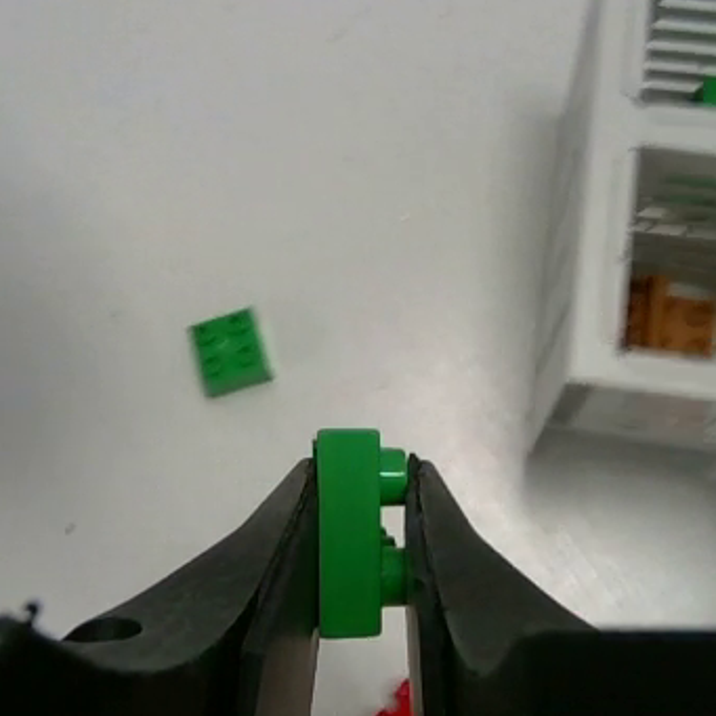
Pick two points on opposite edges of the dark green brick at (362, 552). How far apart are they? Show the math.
Actual size ≈ 3.2 cm
Edges: (360, 428), (364, 636)
Size in pixels = sqrt((364 - 360)^2 + (636 - 428)^2) = 208 px
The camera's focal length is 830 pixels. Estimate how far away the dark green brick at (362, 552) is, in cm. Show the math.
Distance = focal length * actual size / size in pixels = 830 * 3.2 / 208 = 12.8 cm
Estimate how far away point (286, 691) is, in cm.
9.0
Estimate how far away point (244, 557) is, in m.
0.10
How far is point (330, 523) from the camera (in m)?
0.13
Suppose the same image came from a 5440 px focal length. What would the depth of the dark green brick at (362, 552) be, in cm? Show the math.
Distance = focal length * actual size / size in pixels = 5440 * 3.2 / 208 = 83.7 cm
